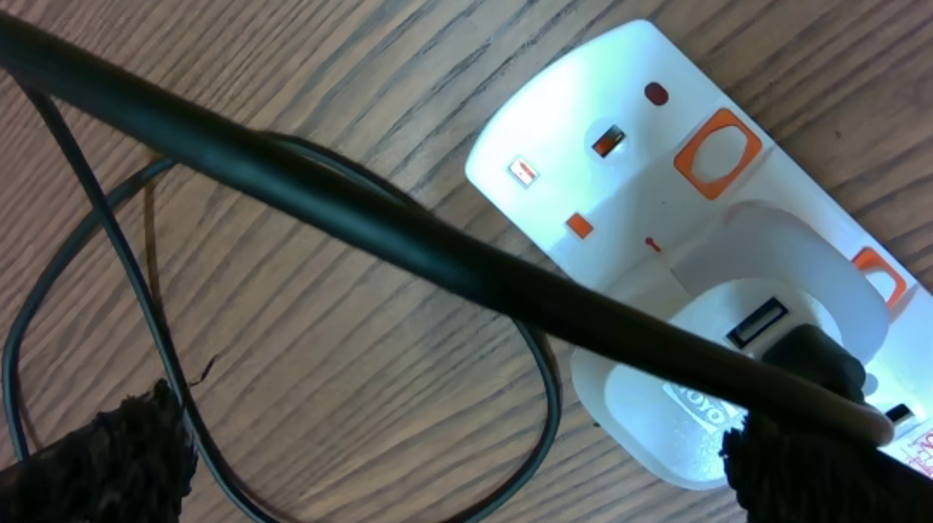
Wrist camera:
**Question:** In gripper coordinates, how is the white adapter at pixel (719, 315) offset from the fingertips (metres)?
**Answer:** Move 0.054 m right, 0.001 m up and 0.031 m forward.

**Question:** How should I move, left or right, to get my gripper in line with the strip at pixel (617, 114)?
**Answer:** Looks like right.

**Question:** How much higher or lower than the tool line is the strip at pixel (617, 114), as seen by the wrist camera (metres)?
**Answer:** 0.034 m up in the tool frame.

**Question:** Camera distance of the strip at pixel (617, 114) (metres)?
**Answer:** 0.148 m.

